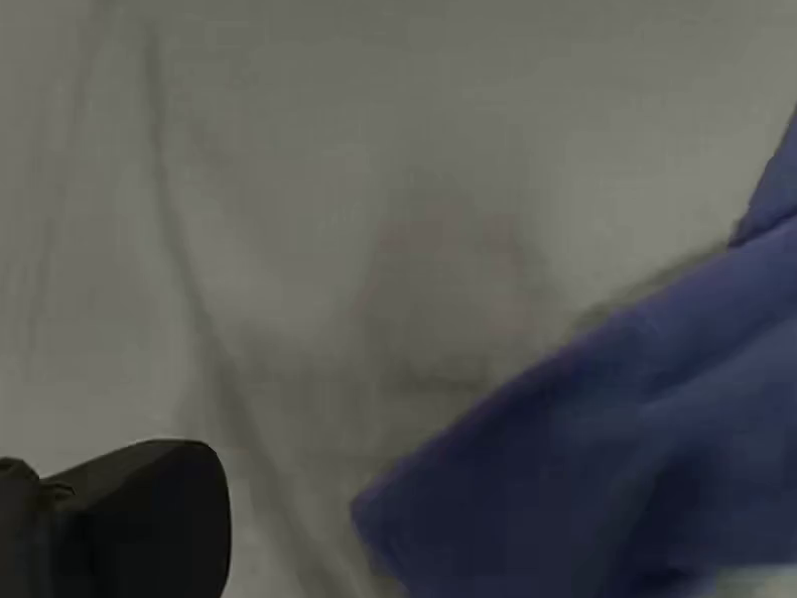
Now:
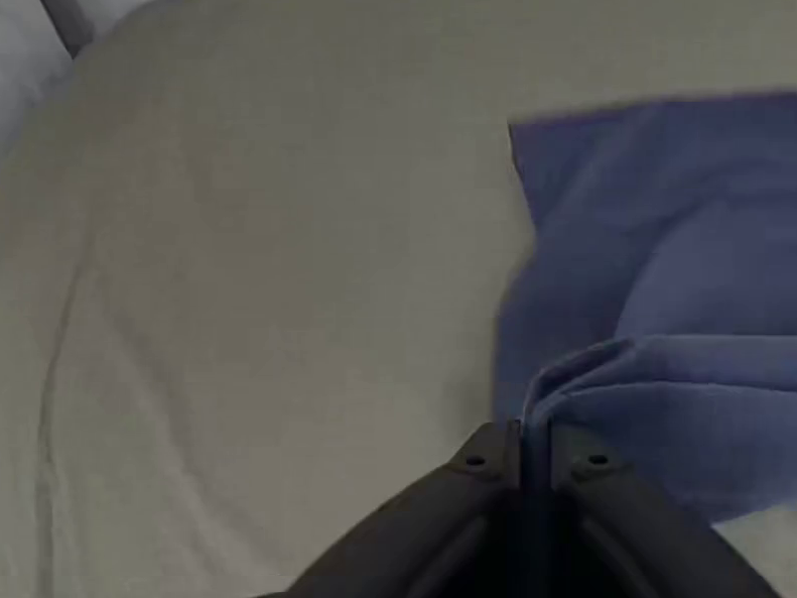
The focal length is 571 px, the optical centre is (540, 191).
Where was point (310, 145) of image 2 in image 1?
out of view
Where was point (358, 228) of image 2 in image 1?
out of view
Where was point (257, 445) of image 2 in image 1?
out of view
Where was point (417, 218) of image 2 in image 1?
out of view
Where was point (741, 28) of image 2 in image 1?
out of view
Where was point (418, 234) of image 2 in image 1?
out of view
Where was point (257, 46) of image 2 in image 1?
out of view
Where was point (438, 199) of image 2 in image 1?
out of view
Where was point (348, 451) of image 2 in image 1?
out of view
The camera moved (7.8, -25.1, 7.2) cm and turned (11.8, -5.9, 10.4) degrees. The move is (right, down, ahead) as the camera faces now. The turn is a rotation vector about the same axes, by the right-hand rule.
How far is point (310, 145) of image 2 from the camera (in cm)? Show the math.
Match in image 1: out of view, so can't triangulate
Estimated depth ≈ 44.6 cm
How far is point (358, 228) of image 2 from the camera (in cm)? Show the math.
Match in image 1: out of view, so can't triangulate
Estimated depth ≈ 37.0 cm
